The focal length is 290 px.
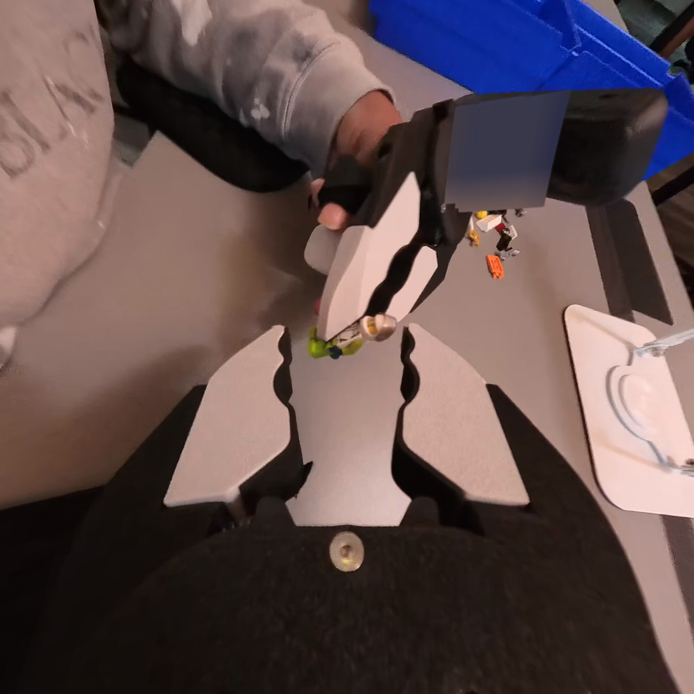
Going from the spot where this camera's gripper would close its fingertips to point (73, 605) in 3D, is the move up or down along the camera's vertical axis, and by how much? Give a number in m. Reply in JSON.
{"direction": "down", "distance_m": 0.050}

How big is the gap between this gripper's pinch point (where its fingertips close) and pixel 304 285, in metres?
0.126

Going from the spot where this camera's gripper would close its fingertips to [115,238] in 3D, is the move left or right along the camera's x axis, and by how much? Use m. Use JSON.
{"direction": "left", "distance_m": 0.173}

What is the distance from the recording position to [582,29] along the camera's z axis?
518mm

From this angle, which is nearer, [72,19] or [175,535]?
[175,535]

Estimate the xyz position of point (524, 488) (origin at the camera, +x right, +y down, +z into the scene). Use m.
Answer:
(0.038, 0.031, 0.063)

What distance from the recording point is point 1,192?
15.6 centimetres

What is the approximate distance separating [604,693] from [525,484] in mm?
31

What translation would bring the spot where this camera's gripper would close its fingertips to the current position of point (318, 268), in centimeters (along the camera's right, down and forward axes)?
(-1.6, -3.6, 1.9)

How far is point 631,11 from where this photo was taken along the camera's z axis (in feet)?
11.516

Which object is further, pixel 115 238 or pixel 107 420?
pixel 115 238

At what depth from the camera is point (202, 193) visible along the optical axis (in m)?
0.254

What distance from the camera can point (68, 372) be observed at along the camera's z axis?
180mm

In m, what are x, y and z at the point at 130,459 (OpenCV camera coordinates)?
(-0.051, 0.027, 0.069)

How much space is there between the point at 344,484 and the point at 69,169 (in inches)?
10.59

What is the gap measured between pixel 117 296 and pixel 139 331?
0.099 feet

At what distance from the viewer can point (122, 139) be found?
0.264m

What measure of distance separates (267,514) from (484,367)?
0.276 metres

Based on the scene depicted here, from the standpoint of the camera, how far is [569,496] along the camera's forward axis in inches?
2.42

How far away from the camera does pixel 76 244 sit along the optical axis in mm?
187

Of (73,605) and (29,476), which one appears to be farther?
(29,476)

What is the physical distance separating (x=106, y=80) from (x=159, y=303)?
14.7 centimetres

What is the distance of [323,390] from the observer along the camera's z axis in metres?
0.228

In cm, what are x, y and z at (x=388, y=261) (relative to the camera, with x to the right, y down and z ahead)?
(2.1, -4.3, 14.6)

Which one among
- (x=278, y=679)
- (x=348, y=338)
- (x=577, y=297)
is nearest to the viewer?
(x=278, y=679)

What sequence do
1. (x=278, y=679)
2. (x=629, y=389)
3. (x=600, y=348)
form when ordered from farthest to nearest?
(x=600, y=348)
(x=629, y=389)
(x=278, y=679)

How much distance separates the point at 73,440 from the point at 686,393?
2.093 feet
